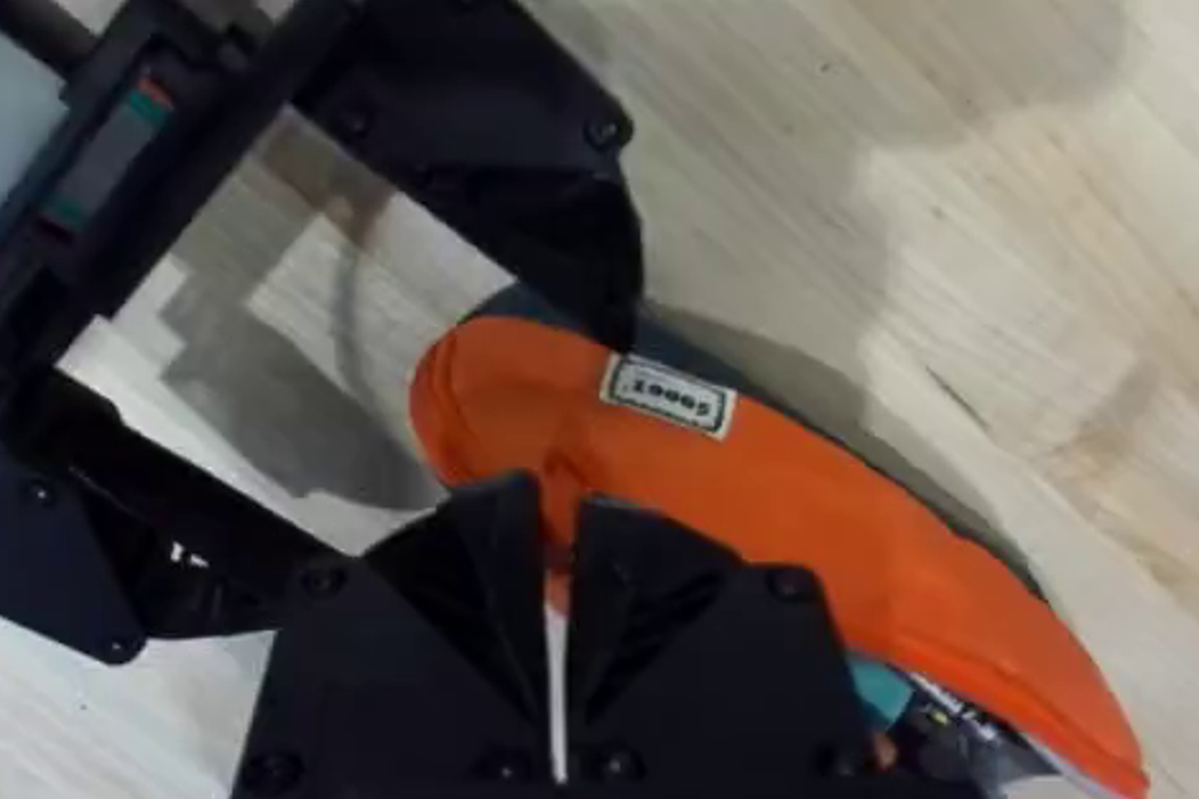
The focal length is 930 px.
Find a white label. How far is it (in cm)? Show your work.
Pixel: (644, 384)
Edge pixels: (604, 374), (730, 416)
Size in the image = √((730 − 604)² + (416 − 374)²) = 133 px
True size ≈ 3.7 cm
Distance = focal length × true size / size in the image = 930 × 3.7 / 133 = 25.9 cm
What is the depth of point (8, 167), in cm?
14.8
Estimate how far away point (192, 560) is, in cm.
22.4
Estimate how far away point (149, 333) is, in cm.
31.1
